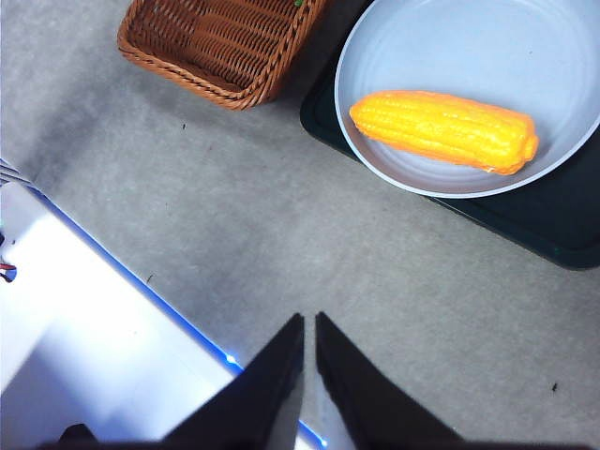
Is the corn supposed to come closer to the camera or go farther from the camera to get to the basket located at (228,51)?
farther
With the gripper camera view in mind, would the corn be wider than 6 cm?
no
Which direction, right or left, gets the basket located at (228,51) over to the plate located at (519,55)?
right
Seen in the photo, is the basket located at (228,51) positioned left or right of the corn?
left
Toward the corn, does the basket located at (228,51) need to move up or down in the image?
down
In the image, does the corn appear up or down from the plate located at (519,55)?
down
